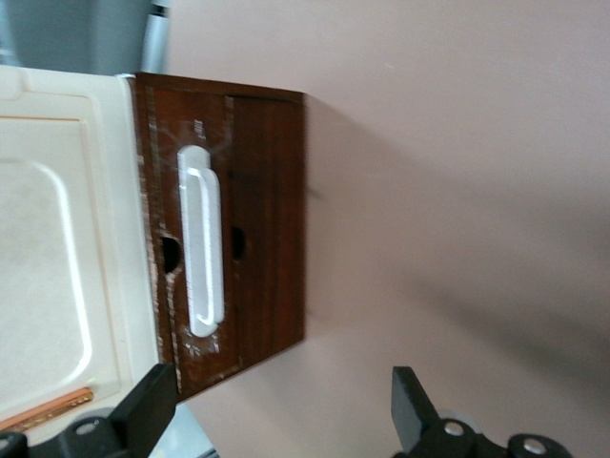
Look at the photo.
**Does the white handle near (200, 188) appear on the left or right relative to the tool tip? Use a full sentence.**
With respect to the fingers, the white handle near (200, 188) is located on the left.

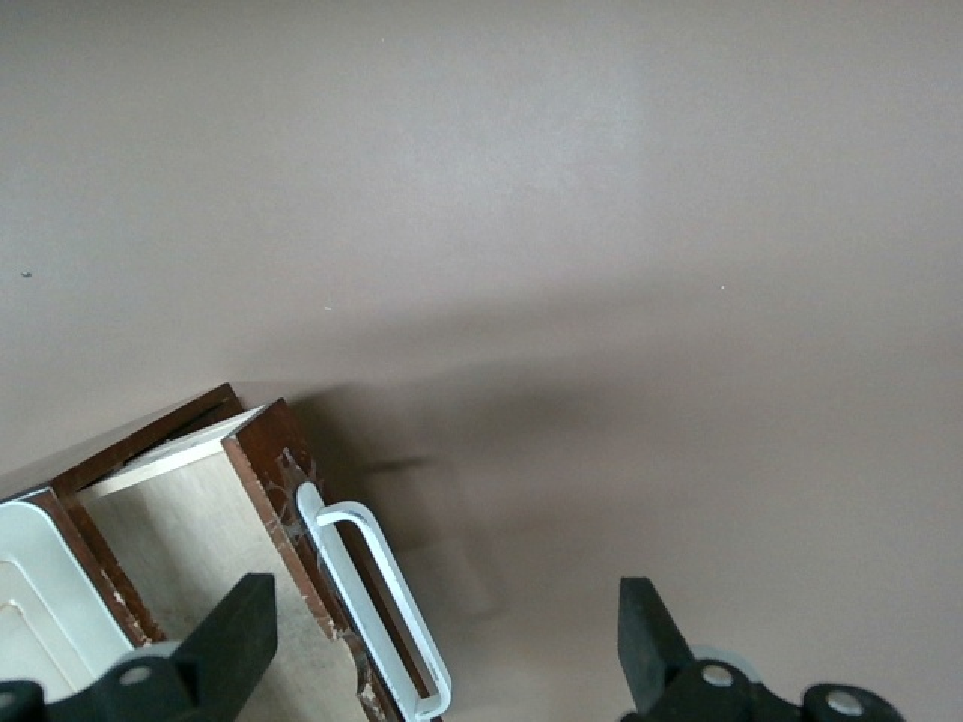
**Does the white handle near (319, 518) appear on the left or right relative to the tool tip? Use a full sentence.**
With respect to the fingers, the white handle near (319, 518) is located on the left.

